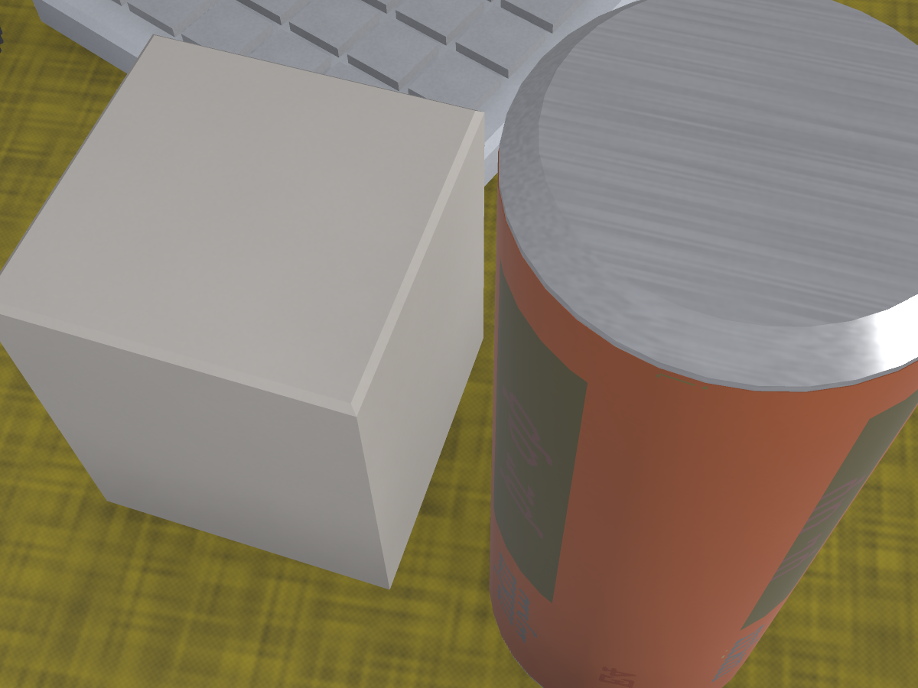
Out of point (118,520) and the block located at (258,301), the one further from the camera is point (118,520).
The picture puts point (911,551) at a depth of 0.236m.
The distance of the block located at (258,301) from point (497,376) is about 0.046m.
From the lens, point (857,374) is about 0.108m away.
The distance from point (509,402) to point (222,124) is 0.082m.
